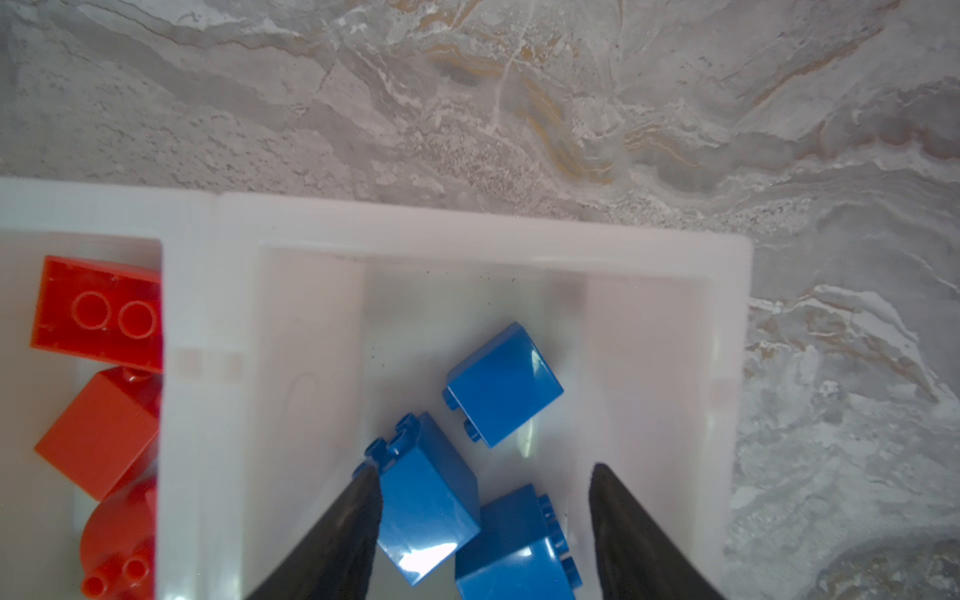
<question>In a mirrored copy of this image, which would be further left, the red lego at pixel [98, 303] or the blue brick at pixel [501, 384]?
1: the blue brick
2: the red lego</question>
<answer>1</answer>
<question>Which way would a fan aimed from the blue brick at pixel [501, 384] at the red lego at pixel [98, 303] push the air, left or right as seen by the camera?
1: left
2: right</question>
<answer>1</answer>
